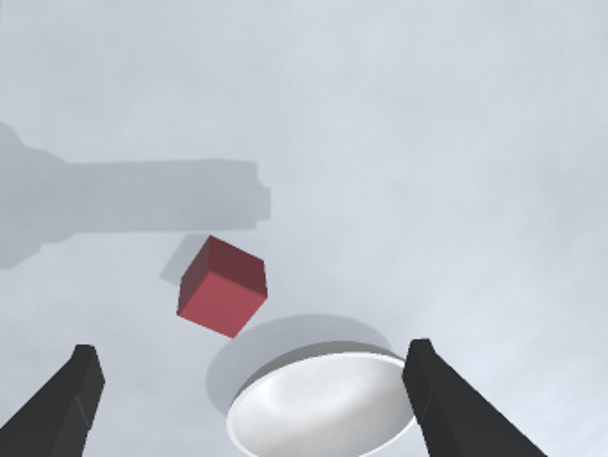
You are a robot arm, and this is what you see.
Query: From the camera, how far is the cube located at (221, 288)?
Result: Estimated at 17.6 cm.
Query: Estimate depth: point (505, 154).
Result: It's about 19.5 cm away.
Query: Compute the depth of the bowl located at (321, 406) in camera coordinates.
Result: Depth: 26.0 cm.
